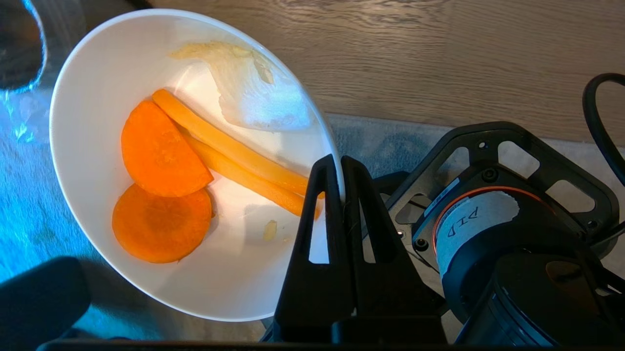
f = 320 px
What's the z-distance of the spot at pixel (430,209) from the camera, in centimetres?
25.9
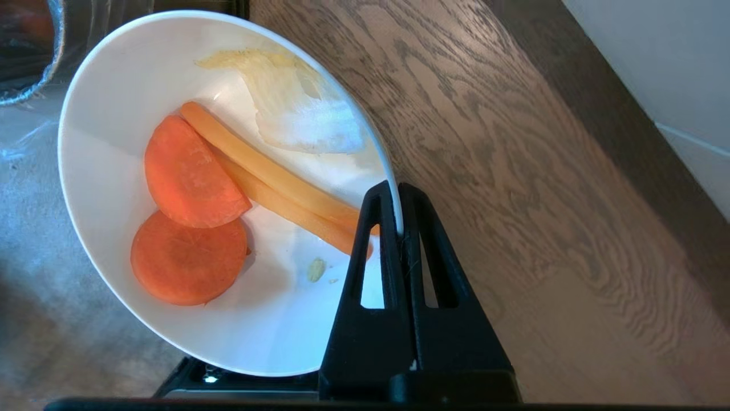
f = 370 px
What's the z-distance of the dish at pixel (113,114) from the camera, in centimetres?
12.5
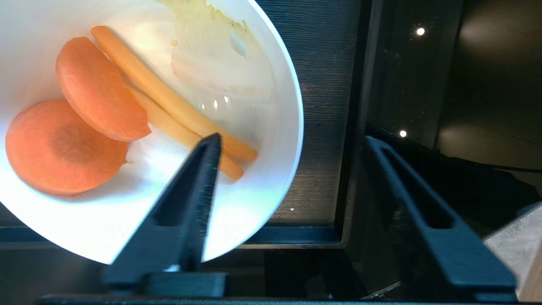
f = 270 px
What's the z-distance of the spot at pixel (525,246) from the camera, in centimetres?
74.5
